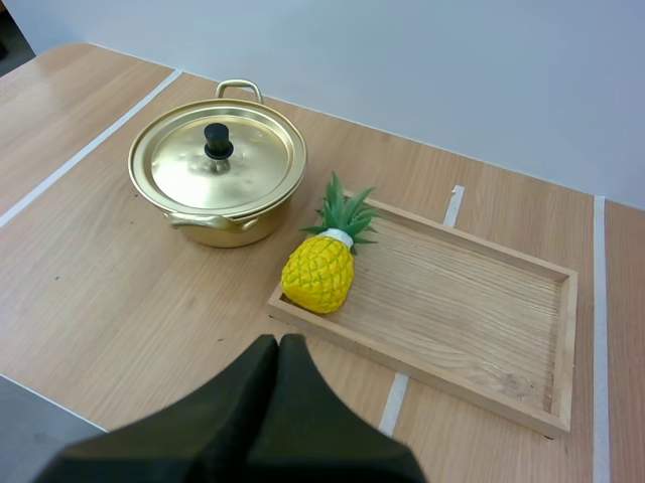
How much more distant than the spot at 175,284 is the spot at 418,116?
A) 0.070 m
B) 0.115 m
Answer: B
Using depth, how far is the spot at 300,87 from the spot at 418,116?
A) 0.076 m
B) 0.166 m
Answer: B
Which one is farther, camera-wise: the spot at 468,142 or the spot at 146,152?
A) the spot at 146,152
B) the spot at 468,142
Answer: B
